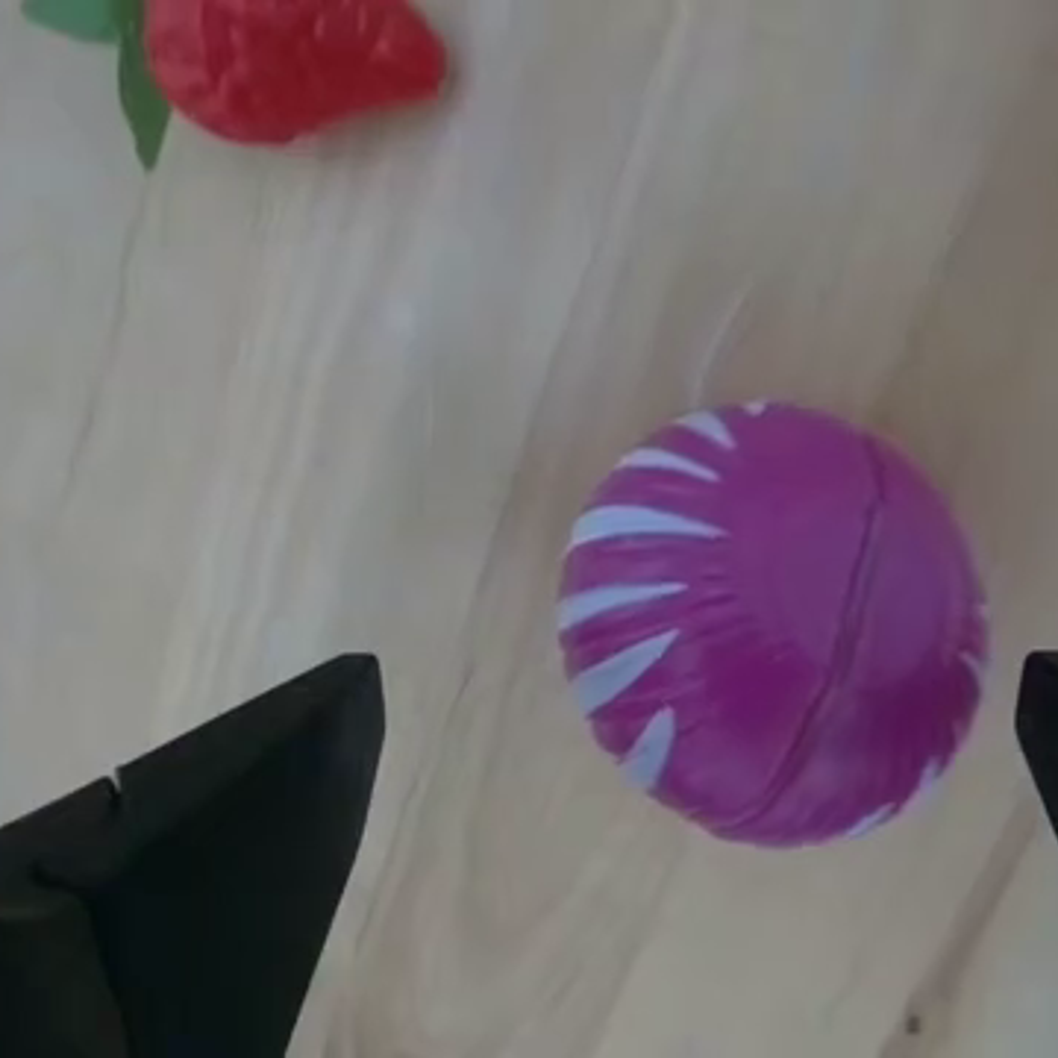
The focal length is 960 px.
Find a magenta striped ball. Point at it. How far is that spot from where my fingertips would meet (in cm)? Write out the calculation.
Where the fingertips would meet: at (709, 705), depth ≈ 11.0 cm
Magenta striped ball: at (774, 612), depth ≈ 10.3 cm
Ahead = object depth − fingertip depth = 10.3 − 11.0 = -0.7 cm
Right of the fingertips ≈ 0.6 cm
Down from the fingertips ≈ -1.1 cm
Total distance = √(ahead² + right² + down²) = √((-0.7)² + 0.6² + (-1.1)²) = 1.4 cm
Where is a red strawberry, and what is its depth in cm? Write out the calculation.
Position in the image: (271, 69)
Edge pixels: (154, 72), (445, 72)
Span in pixels = 445 − 154 = 291 px
Actual span ≈ 3.5 cm
Distance from the camera = focal length × actual span / span in pixels = 960 × 3.5 / 291 = 11.5 cm
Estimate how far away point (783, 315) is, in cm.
13.6
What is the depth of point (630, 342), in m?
0.139
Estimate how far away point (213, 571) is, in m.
0.155
